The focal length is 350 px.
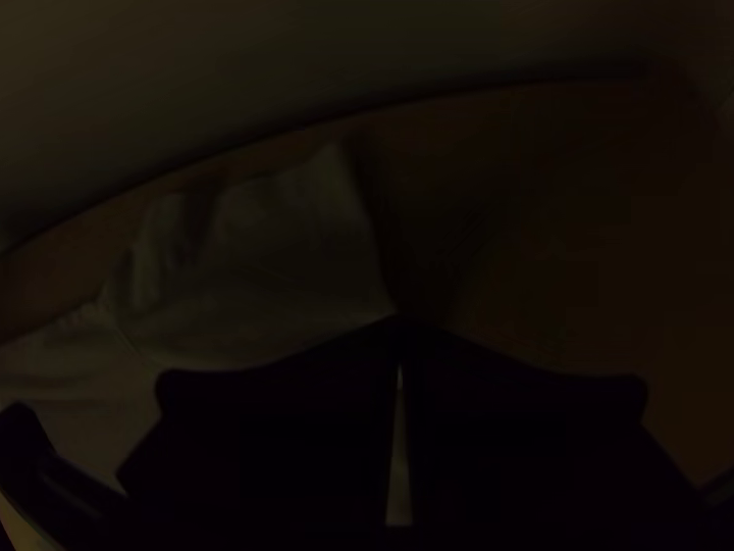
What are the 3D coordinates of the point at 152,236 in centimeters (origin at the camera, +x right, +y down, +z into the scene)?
(-15.5, -2.3, 21.8)

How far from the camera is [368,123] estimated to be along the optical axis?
8.19 inches

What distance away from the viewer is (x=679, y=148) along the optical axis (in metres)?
0.173

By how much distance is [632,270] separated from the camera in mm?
169

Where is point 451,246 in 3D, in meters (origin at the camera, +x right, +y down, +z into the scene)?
(0.046, -0.016, 0.188)

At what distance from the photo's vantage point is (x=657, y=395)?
0.153 metres

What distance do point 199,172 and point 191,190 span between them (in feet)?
0.045

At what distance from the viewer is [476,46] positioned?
195 mm

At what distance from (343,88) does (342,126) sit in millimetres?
35

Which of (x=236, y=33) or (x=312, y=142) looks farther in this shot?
(x=312, y=142)

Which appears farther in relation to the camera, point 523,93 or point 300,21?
point 523,93

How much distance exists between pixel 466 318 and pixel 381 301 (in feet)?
0.151

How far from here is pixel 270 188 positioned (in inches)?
8.23

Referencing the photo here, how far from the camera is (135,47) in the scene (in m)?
0.137

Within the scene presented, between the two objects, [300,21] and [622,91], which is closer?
[300,21]

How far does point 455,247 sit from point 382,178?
5.9 cm

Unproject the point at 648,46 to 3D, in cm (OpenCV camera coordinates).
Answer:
(25.5, -20.2, 18.7)

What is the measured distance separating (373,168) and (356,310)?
0.275 feet

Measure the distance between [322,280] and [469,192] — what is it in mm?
97

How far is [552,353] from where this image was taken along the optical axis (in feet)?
0.558

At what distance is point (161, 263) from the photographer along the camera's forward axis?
21.3 centimetres
